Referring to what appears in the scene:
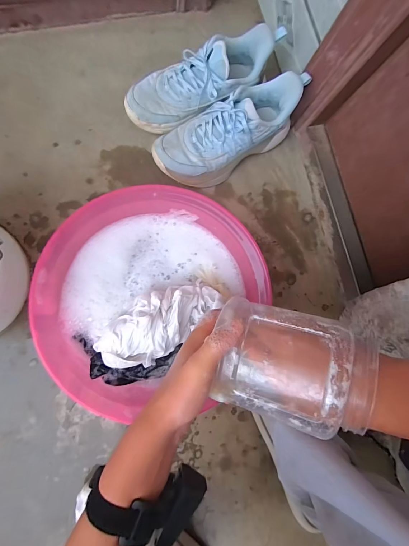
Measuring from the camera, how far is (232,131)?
0.478 metres

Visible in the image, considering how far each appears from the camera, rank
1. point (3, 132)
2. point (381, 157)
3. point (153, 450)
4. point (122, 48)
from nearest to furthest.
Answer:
point (153, 450) < point (381, 157) < point (3, 132) < point (122, 48)

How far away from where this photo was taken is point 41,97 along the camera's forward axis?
49.9cm

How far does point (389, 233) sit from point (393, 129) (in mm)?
164

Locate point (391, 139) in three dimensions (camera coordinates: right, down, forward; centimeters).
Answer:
(28.6, -20.4, 42.1)

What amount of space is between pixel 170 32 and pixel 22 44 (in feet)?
0.911

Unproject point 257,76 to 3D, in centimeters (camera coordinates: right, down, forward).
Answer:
(9.3, -34.4, 48.3)

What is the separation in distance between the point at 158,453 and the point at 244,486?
374mm

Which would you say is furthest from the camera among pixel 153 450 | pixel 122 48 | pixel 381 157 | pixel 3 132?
pixel 122 48

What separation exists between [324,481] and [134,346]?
28.6cm

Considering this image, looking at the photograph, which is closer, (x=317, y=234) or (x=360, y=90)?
(x=360, y=90)

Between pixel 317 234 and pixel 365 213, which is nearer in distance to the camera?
pixel 365 213

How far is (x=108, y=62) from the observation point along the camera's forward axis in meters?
0.538

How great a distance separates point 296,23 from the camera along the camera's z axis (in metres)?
0.490

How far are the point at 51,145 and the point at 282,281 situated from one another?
0.505m

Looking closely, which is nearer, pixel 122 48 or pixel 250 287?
pixel 250 287

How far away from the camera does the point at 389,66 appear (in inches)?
15.48

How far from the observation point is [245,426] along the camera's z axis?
1.729 feet

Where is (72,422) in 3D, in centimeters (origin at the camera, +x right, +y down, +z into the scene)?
(-23.4, 26.5, 49.0)

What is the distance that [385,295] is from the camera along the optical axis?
38.0 centimetres

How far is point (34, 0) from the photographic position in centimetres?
46.5

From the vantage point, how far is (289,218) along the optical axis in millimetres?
564

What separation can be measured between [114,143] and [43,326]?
35.1 centimetres
